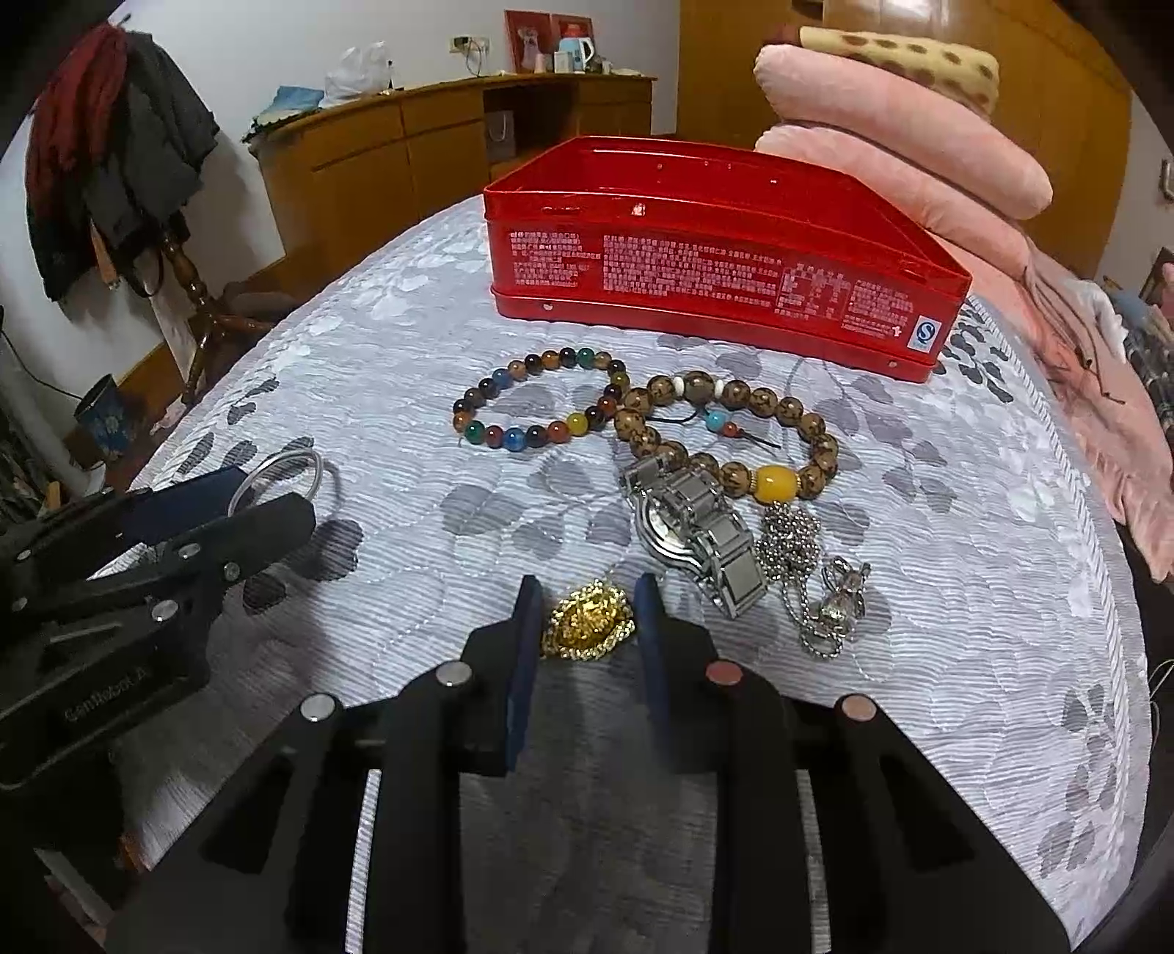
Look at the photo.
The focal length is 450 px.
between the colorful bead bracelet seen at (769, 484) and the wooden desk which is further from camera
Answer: the wooden desk
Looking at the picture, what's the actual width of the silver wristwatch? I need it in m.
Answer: 0.026 m
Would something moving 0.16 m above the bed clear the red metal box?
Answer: yes
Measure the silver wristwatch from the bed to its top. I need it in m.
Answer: 0.019 m
